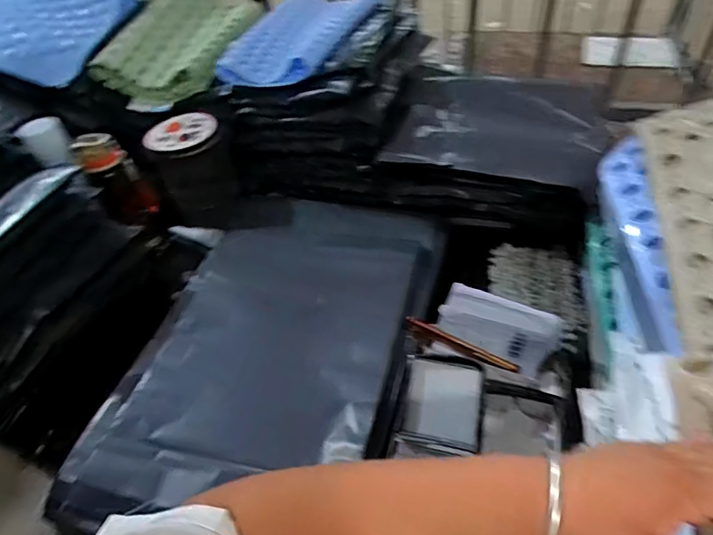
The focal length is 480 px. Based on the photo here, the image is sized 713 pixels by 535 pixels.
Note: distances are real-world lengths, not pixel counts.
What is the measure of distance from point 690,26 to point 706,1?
0.121 metres

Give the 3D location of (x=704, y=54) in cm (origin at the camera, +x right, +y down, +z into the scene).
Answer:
(146.4, -89.9, 200.0)

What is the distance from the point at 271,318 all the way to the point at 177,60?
67.9 centimetres

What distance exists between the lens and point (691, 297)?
0.438 m

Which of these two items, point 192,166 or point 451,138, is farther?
point 192,166

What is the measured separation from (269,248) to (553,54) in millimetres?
2281

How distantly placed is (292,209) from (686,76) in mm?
2089

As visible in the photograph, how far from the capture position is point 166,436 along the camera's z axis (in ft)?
2.184

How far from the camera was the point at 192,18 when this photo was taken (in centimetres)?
113.9

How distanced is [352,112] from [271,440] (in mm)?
597

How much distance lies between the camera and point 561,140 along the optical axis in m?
0.866

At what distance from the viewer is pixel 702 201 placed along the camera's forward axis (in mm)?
493

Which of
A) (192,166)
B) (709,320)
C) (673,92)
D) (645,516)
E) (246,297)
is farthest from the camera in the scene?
(673,92)

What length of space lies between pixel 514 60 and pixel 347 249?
179.6cm

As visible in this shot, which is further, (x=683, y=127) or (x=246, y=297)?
(x=246, y=297)

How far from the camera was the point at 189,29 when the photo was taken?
44.40 inches

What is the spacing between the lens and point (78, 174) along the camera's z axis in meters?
0.842

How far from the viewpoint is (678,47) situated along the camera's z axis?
7.053 ft

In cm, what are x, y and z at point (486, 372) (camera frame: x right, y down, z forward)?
(17.3, 13.8, 64.1)

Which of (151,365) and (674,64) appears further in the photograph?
(674,64)

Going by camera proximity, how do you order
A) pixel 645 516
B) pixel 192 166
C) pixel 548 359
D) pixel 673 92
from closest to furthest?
pixel 645 516
pixel 548 359
pixel 192 166
pixel 673 92

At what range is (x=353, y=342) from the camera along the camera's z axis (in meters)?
0.792

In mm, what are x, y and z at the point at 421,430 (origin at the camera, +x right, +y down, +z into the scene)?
(82, 206, 613)
